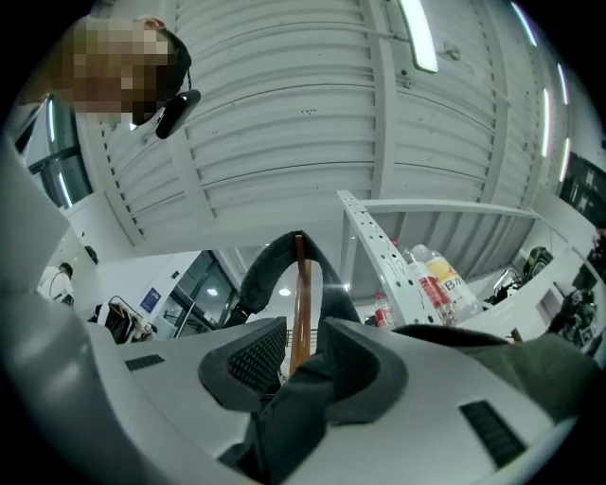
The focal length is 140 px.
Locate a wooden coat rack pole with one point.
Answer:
(301, 284)

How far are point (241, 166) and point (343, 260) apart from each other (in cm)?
126.8

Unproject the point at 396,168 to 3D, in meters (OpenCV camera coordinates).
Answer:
(0.895, -0.745, 1.155)

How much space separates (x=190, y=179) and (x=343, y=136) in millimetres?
1572

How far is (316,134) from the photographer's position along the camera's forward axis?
1049 millimetres

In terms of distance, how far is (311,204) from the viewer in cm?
142.9

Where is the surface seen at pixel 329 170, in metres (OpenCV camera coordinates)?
(0.230, -0.685, 1.233)

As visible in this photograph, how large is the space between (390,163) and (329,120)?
62.8 centimetres

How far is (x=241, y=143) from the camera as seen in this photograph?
1.075 metres

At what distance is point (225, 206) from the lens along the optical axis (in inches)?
56.61

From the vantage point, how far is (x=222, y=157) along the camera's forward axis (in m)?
1.135

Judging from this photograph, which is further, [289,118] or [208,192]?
[208,192]

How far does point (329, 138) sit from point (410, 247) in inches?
43.04

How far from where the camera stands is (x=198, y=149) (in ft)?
3.469

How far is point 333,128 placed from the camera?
100.9 centimetres

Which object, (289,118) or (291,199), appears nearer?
(289,118)

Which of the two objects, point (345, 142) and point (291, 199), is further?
point (291, 199)

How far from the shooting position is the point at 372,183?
4.145 ft
